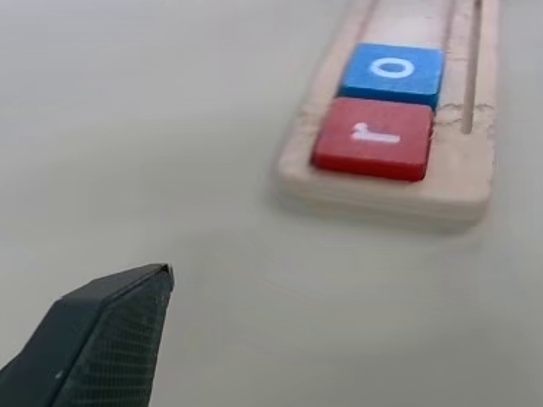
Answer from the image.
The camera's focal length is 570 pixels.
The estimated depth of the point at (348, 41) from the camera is 0.211 metres.
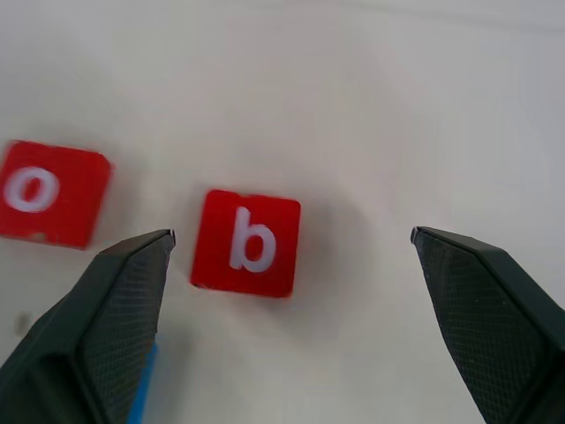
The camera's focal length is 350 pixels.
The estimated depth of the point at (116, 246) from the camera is 0.085 metres.
